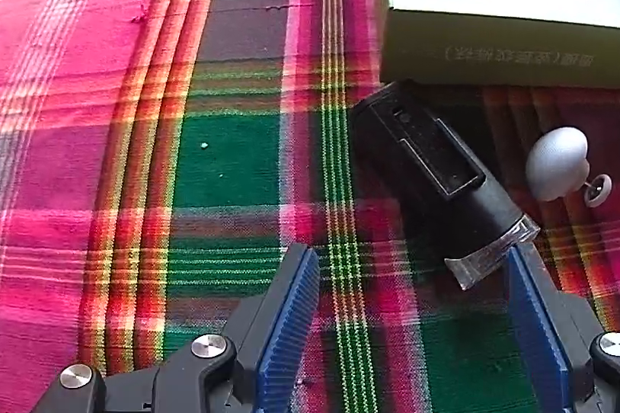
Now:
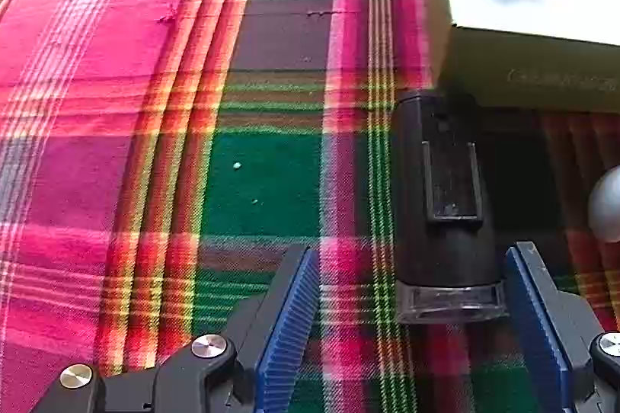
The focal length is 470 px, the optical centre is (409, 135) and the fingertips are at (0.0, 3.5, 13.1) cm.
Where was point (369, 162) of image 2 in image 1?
[322, 137]
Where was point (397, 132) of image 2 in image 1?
[346, 108]
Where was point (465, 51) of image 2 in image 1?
[407, 32]
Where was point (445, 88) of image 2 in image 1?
[392, 72]
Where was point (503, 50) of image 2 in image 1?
[445, 31]
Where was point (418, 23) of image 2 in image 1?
[368, 11]
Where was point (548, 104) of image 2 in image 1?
[491, 80]
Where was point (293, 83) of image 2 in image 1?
[253, 70]
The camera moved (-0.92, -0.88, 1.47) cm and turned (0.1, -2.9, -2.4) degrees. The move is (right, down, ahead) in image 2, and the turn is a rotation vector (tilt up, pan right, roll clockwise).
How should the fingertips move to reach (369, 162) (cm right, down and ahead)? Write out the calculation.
In image 1: (322, 137)
Lens distortion: small
Without the rotation = (322, 137) rotated by (-0.1, 2.9, 2.4) degrees = (346, 135)
Shift in y = 135 - 162 = -27 px
Pixels from centre = 135 - 135 = 0 px
Depth = (focal length × move down - pixels from centre × move ahead) / shift = (470 × (-0.88) - 0 × 1.47) / (-27) = (-413.6 - 0) / (-27) = -413.6 / (-27) = 15.3 cm
Right of the camera = (x - centre x) × depth / focal length = (369 - 409) × 15.3 / 470 = -1.3 cm
Down from the camera = (y - centre y) × depth / focal length = (162 - 135) × 15.3 / 470 = 0.9 cm
From the fingertips = (right, down, depth) - fingertips = (-1.3, 0.9, 15.3) - (0.0, 3.5, 13.1) = (-1.3, -2.6, 2.2) cm
Between the fingers? no
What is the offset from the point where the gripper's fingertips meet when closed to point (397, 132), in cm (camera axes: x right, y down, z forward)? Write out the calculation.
In image 1: (346, 108)
Lens distortion: small
Without the rotation = (346, 108) rotated by (-0.1, 2.9, 2.4) degrees = (371, 107)
Shift in x = 371 - 397 = -26 px
Pixels from centre = 371 - 409 = -38 px
Depth = (focal length × move right - pixels from centre × move ahead) / shift = (470 × (-0.92) - (-38) × 1.47) / (-26) = (-432.4 - (-55.86)) / (-26) = -376.54 / (-26) = 14.5 cm
Right of the camera = (x - centre x) × depth / focal length = (397 - 409) × 14.5 / 470 = -0.4 cm
Down from the camera = (y - centre y) × depth / focal length = (132 - 135) × 14.5 / 470 = -0.1 cm
From the fingertips = (right, down, depth) - fingertips = (-0.4, -0.1, 14.5) - (0.0, 3.5, 13.1) = (-0.4, -3.6, 1.4) cm
Between the fingers? no
